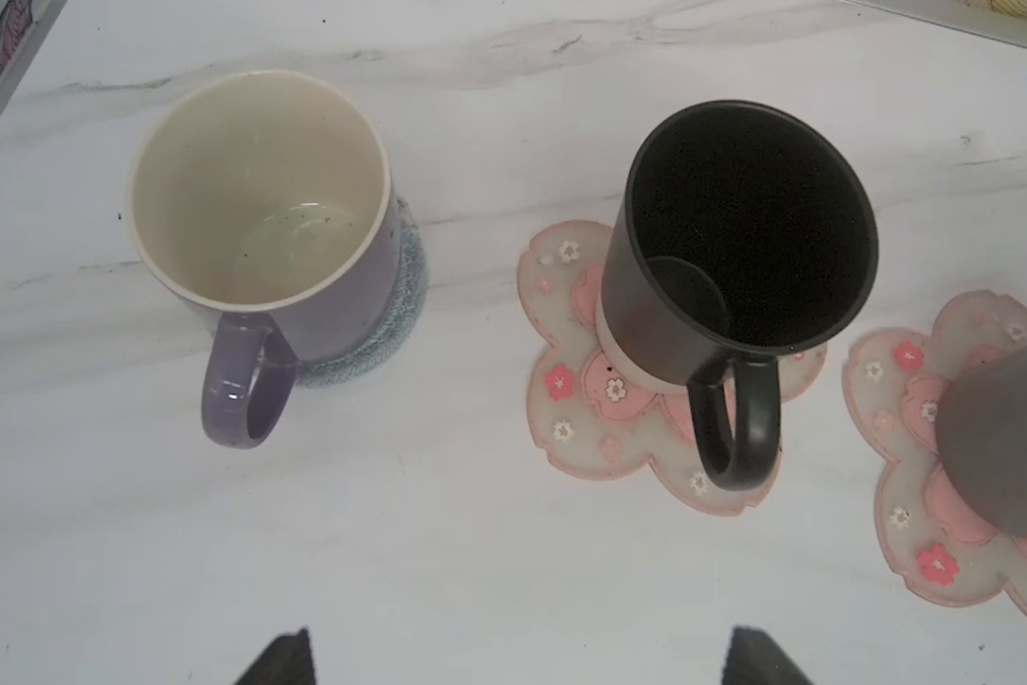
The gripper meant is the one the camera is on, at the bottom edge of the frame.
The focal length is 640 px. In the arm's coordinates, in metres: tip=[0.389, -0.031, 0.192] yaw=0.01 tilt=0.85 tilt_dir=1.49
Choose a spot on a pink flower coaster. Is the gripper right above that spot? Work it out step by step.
Pink flower coaster: at (567, 387)
Going straight down, the gripper lands at: (478, 613)
Error right in the image: about 0.039 m
Error up in the image: about 0.089 m
Image right, in the arm's axes = (cos(yaw), sin(yaw)) = (cos(0.01), sin(0.01)) = (1.000, 0.010)
Image up, in the arm's axes = (-sin(yaw), cos(yaw)) = (-0.010, 1.000)
Move = error right * image right + error up * image up = 0.039 * (1.000, 0.010) + 0.089 * (-0.010, 1.000) = (0.038, 0.089) m
Goal = tip + move = (0.389, -0.031) + (0.038, 0.089) = (0.427, 0.058) m
Length of the move = sqrt(0.038^2 + 0.089^2) = 0.097 m
Lined up (within 0.02 m)? 0.097 >= 0.02, so no
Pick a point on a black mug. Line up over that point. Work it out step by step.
Black mug: at (742, 236)
Going straight down, the gripper lands at: (478, 613)
Error right in the image: about 0.108 m
Error up in the image: about 0.139 m
Image right, in the arm's axes = (cos(yaw), sin(yaw)) = (cos(0.01), sin(0.01)) = (1.000, 0.010)
Image up, in the arm's axes = (-sin(yaw), cos(yaw)) = (-0.010, 1.000)
Move = error right * image right + error up * image up = 0.108 * (1.000, 0.010) + 0.139 * (-0.010, 1.000) = (0.107, 0.140) m
Goal = tip + move = (0.389, -0.031) + (0.107, 0.140) = (0.496, 0.109) m
Length of the move = sqrt(0.107^2 + 0.140^2) = 0.176 m
Lined up before moving (within 0.02 m)? 0.176 >= 0.02, so no
